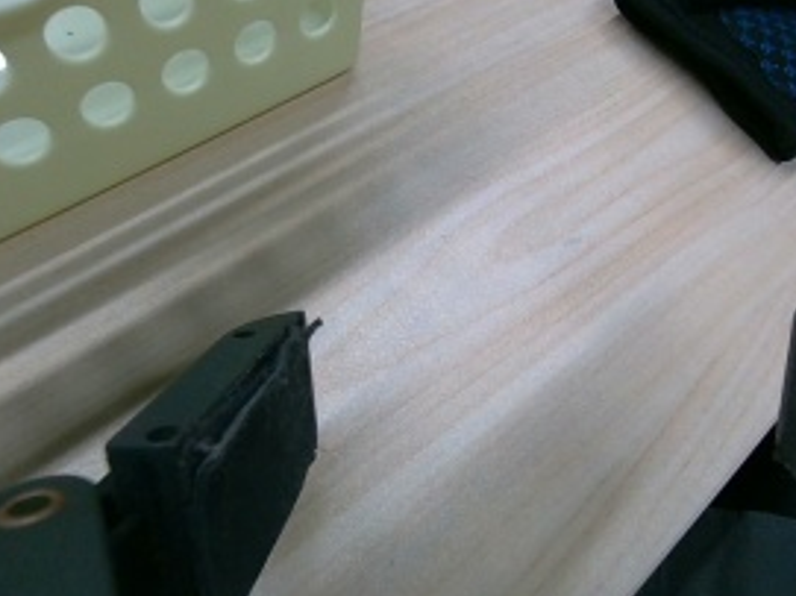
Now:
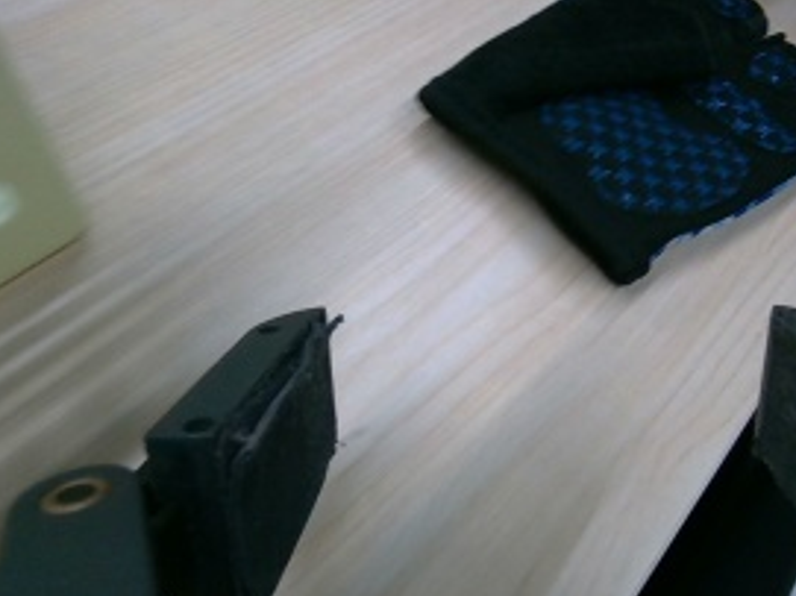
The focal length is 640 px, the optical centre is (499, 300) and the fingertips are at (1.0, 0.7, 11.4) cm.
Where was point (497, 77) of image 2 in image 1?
out of view
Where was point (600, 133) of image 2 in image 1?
[769, 35]
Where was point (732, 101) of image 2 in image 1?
out of view
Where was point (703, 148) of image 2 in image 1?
out of view
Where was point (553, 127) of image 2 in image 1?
[730, 26]
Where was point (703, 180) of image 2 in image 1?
out of view
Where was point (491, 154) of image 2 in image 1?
[673, 46]
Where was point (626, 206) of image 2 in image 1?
[793, 94]
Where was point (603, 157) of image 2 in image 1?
[772, 53]
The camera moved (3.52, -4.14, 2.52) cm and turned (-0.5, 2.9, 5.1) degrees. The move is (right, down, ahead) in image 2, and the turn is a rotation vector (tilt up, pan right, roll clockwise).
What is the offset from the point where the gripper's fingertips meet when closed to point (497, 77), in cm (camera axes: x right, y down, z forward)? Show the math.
Match in image 1: out of view, so can't triangulate
Estimated depth ≈ 15.9 cm
Right of the camera = (x - centre x) * depth / focal length = (497 - 499) * 15.9 / 640 = 0.0 cm
Down from the camera = (y - centre y) * depth / focal length = (77 - 300) * 15.9 / 640 = -5.5 cm
Offset = (right, down, depth) - fingertips = (0.0, -5.5, 15.9) - (1.0, 0.7, 11.4) = (-1.0, -6.2, 4.5) cm
Between the fingers? no
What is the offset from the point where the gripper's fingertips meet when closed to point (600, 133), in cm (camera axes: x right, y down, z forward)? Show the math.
Match in image 1: (769, 35)
Lens distortion: small
Corrected for the turn = (769, 35) rotated by (0.5, -2.9, -5.1) degrees = (708, 12)
Disparity in y = 12 - 133 = -121 px
Pixels from centre = 12 - 300 = -288 px
Depth = (focal length * move down - pixels from centre * move ahead) / disparity = (640 * (-4.14) - (-288) * 2.52) / (-121) = (-2649.6 - (-725.76)) / (-121) = -1923.84 / (-121) = 15.9 cm
Right of the camera = (x - centre x) * depth / focal length = (600 - 499) * 15.9 / 640 = 2.5 cm
Down from the camera = (y - centre y) * depth / focal length = (133 - 300) * 15.9 / 640 = -4.1 cm
Offset = (right, down, depth) - fingertips = (2.5, -4.1, 15.9) - (1.0, 0.7, 11.4) = (1.5, -4.8, 4.5) cm
Between the fingers? no
